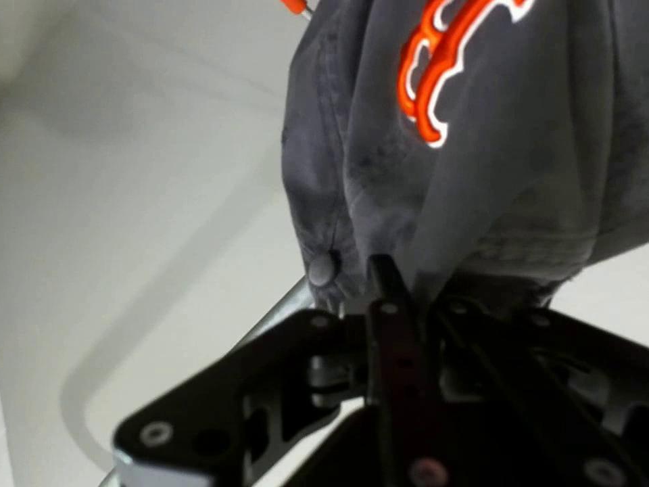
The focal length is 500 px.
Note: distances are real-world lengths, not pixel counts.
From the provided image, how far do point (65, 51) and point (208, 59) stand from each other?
1.851ft

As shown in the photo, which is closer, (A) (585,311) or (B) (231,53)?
(A) (585,311)

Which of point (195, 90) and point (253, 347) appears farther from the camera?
point (195, 90)

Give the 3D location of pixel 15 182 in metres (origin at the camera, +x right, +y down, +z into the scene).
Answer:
(-0.773, -0.153, 1.217)

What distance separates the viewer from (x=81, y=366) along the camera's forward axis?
903 millimetres

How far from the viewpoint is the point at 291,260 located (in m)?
0.739

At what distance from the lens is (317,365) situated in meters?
0.117

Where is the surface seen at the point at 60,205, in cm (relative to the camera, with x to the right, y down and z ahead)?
(-58.9, -8.5, 108.8)

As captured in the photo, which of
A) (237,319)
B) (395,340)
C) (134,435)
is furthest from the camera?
(237,319)

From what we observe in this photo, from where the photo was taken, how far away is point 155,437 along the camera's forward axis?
83mm

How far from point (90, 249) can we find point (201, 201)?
11.64 inches

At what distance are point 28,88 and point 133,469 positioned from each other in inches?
60.82

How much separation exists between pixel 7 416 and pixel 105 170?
0.530 metres

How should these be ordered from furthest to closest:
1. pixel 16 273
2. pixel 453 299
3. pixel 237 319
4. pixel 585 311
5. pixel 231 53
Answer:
1. pixel 16 273
2. pixel 231 53
3. pixel 237 319
4. pixel 585 311
5. pixel 453 299

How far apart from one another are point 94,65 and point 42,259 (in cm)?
48.9

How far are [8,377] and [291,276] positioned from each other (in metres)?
0.697

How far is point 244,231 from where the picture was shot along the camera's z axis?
802 millimetres

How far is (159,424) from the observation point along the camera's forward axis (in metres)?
0.086

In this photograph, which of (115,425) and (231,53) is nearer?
(115,425)

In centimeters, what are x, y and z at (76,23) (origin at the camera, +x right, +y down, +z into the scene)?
(-65.9, -58.5, 130.0)

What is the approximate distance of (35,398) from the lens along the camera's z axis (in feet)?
3.086

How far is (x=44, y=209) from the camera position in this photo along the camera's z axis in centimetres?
111.4

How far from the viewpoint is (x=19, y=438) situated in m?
0.927
